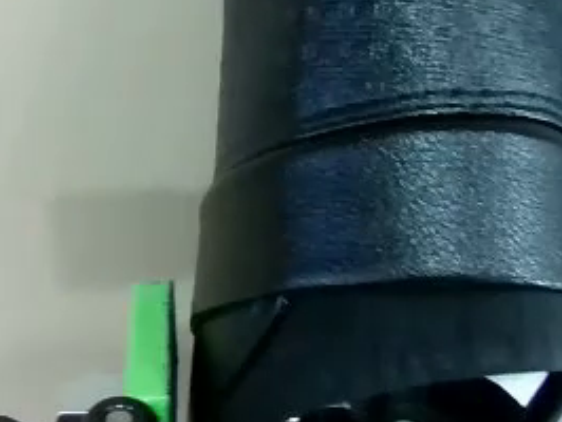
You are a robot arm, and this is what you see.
What is the distance between the camera and point column 1, row 195 (inches)? A rough figure will do. Tell me briefly.
Answer:
It's roughly 7 inches from the lens.
Compare the shoe seen at column 423, row 15 with point column 115, row 22: which one is closer to the camera? Tell me briefly.
Answer:
The shoe seen at column 423, row 15 is closest.
Depth of point column 326, row 34 from the viewer (inches)? A rough figure will do. Tell me briefly.
Answer:
5 inches, roughly.
From where this photo was taken, how far away is point column 554, row 159 (inches)? A rough figure will do. Tell me briefly.
Answer:
Estimated at 4 inches.
Give me the depth of point column 366, row 163. (Unit: inches) A rough figure will do. Tell me briefly.
Answer:
4 inches from the camera.
camera to point column 305, row 193 distance pls
(Unit: inches) A rough figure will do. Tell me briefly.
Answer:
I'd estimate 4 inches.
the depth at point column 252, row 233 (inches)? A rough figure will do. Tell me briefly.
Answer:
About 4 inches.
Estimate the true distance between point column 366, row 163 and the shoe seen at column 423, row 15. (Unit: inches) A rough figure will do. Tell me briefly.
Answer:
Around 1 inch, point to point.
